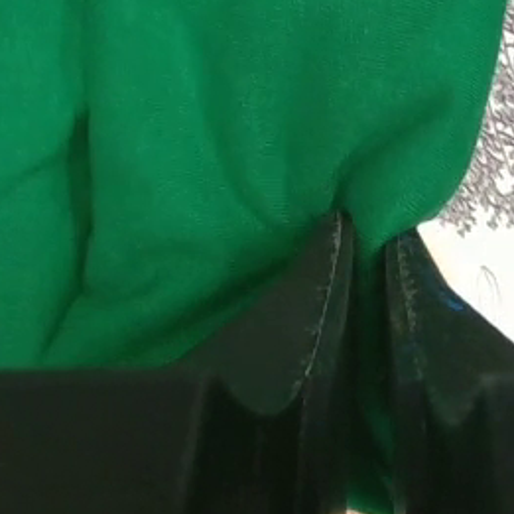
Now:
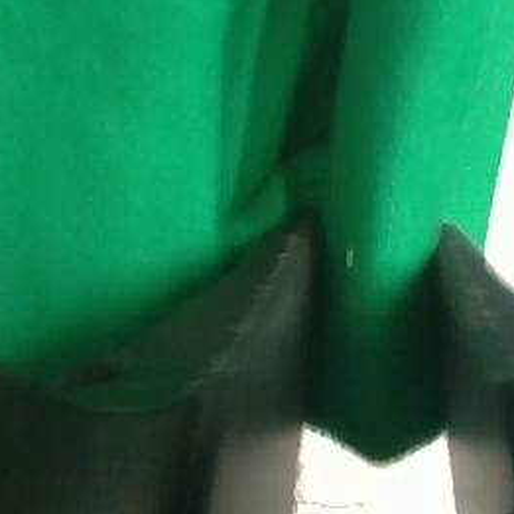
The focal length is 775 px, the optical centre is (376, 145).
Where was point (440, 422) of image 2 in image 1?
on the gripper
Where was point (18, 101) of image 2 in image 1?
out of view
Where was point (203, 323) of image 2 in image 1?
on the gripper
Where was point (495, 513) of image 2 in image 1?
on the gripper
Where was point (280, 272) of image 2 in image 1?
on the gripper
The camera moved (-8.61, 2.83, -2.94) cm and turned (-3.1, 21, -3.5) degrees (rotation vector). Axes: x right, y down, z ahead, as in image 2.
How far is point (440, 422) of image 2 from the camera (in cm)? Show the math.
Same point in image 1: it moves with the camera, so can't triangulate
Depth by eye ≈ 12.6 cm
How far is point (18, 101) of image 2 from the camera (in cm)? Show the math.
Same point in image 1: out of view, so can't triangulate
Depth by eye ≈ 10.1 cm
